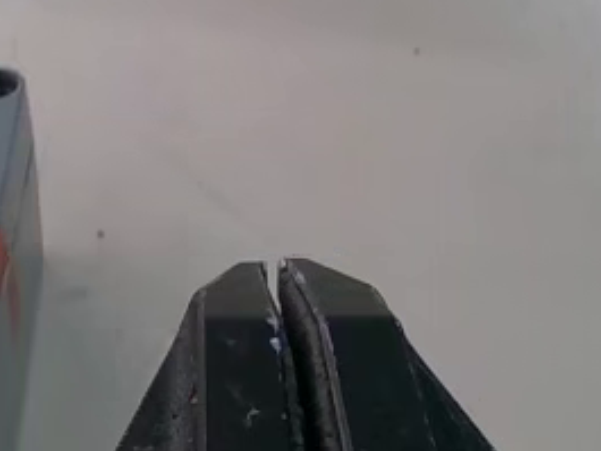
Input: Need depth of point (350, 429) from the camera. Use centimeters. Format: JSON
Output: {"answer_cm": 6.8}
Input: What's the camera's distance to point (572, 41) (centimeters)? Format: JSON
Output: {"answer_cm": 28.6}
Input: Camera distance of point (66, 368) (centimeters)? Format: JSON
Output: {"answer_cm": 19.0}
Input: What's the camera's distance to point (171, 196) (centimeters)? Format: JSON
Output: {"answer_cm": 22.4}
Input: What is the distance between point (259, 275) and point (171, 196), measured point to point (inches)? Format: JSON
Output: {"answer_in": 5.5}
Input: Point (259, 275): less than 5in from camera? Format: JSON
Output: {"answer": true}
